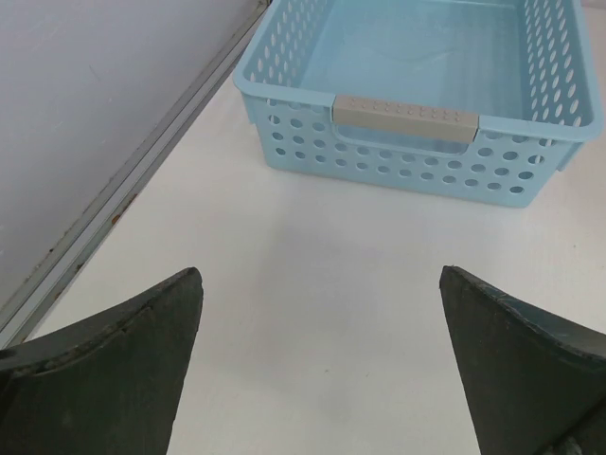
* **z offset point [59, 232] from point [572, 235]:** 67 mm
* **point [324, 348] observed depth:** 234 mm
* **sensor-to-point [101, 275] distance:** 272 mm
